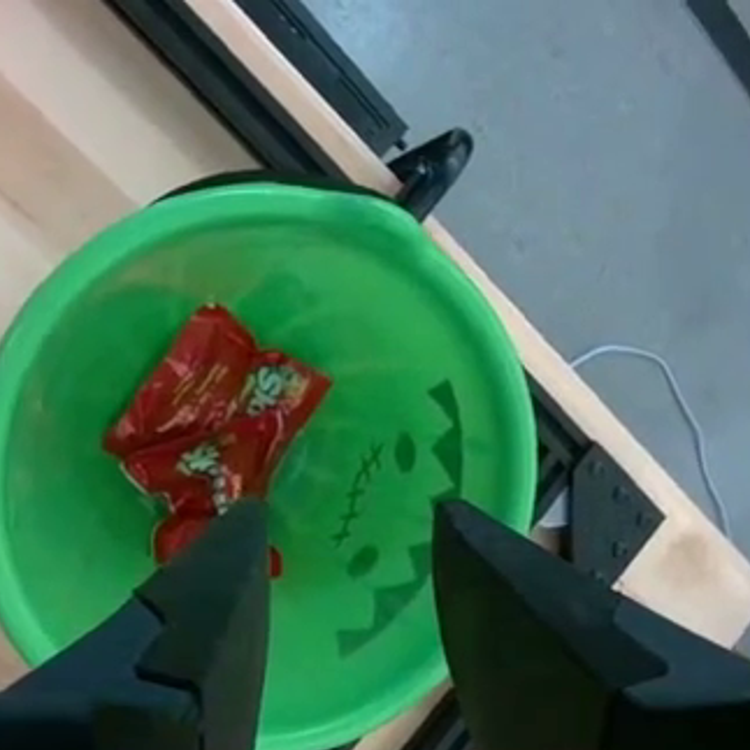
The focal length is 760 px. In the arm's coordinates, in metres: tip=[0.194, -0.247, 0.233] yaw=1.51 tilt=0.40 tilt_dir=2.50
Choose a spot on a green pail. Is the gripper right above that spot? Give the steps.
Green pail: at (35, 370)
Going straight down, the gripper lands at: (208, 440)
Gap right in the image: about -0.058 m
Gap up in the image: about 0.027 m
Image right, in the arm's axes = (cos(yaw), sin(yaw)) = (cos(1.51), sin(1.51)) = (0.061, 0.998)
Image up, in the arm's axes = (-sin(yaw), cos(yaw)) = (-0.998, 0.061)
Move = gap right * image right + gap up * image up = -0.058 * (0.061, 0.998) + 0.027 * (-0.998, 0.061) = (-0.030, -0.056) m
Goal = tip + move = (0.194, -0.247) + (-0.030, -0.056) = (0.164, -0.303) m
Distance to move = sqrt((-0.030)^2 + (-0.056)^2) = 0.064 m
Lined up (within 0.02 m)? 0.064 >= 0.02, so no
